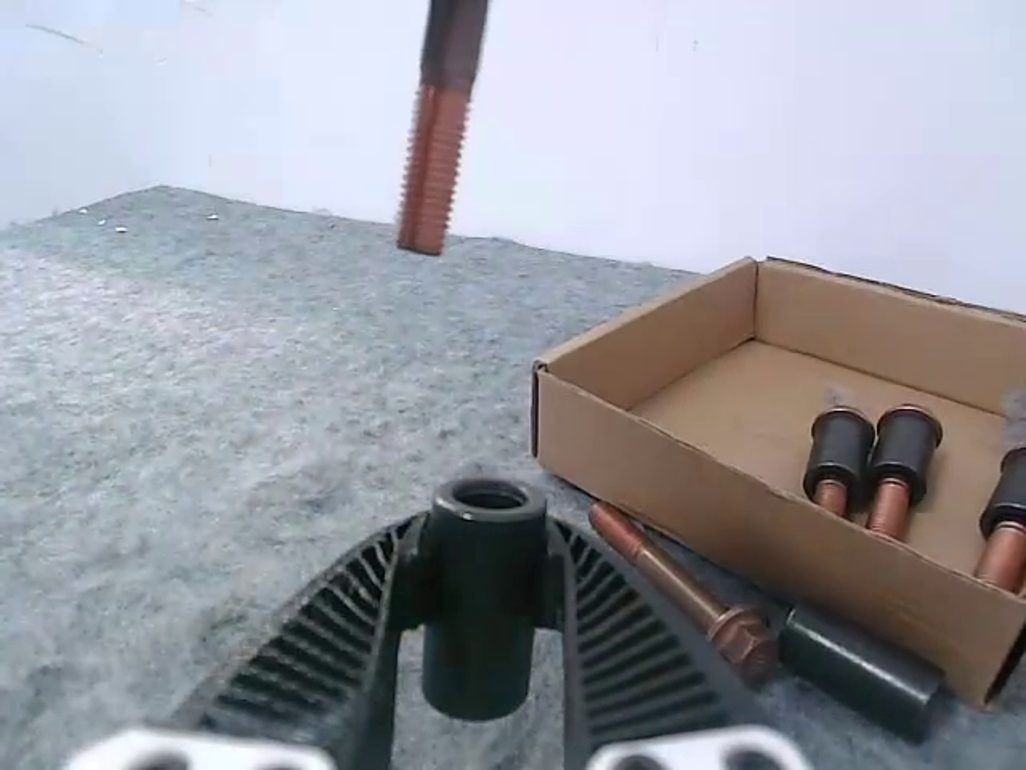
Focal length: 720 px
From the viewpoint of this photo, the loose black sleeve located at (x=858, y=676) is 17 centimeters away.
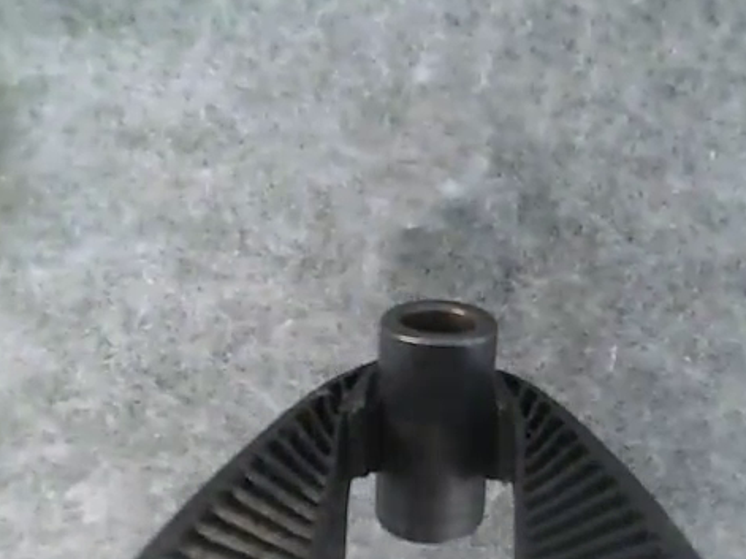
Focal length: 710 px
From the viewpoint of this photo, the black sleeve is 11 centimeters away.
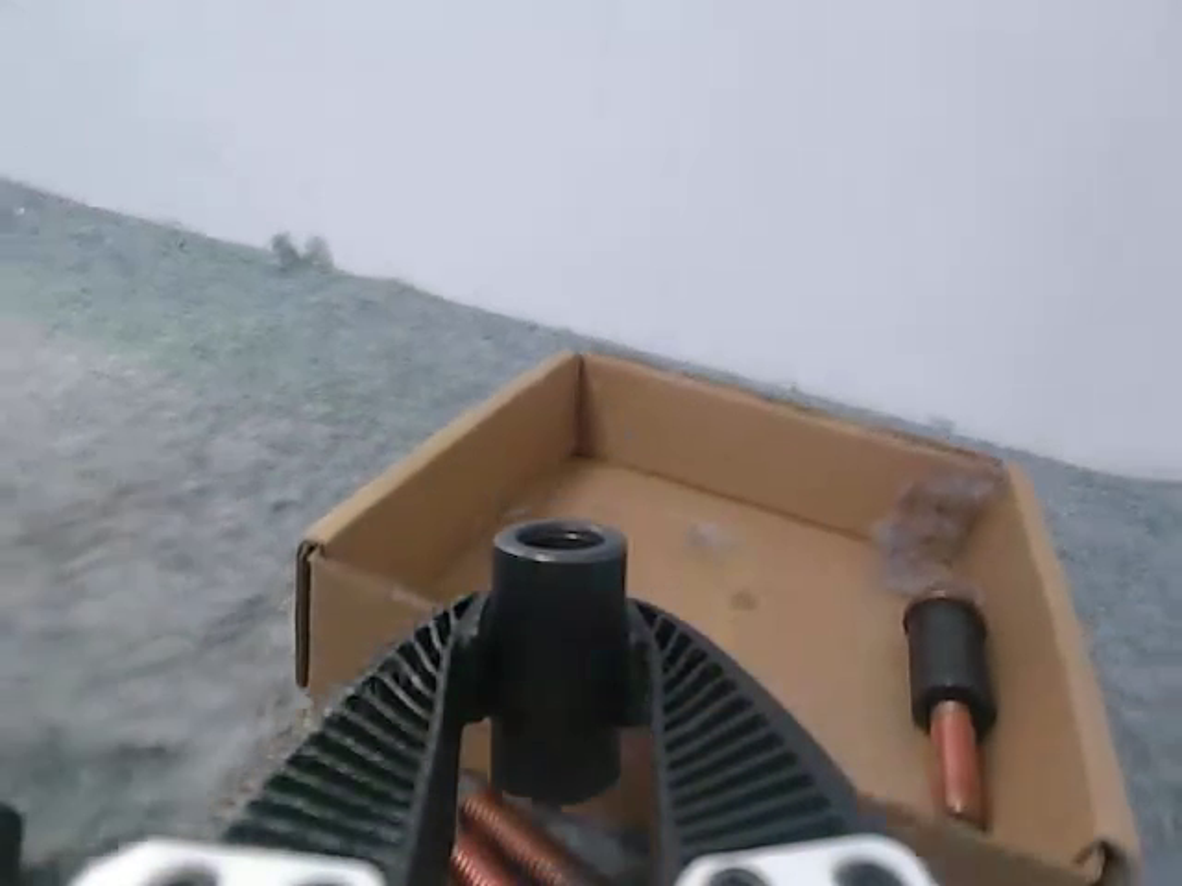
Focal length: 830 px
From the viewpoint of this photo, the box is 31 centimeters away.
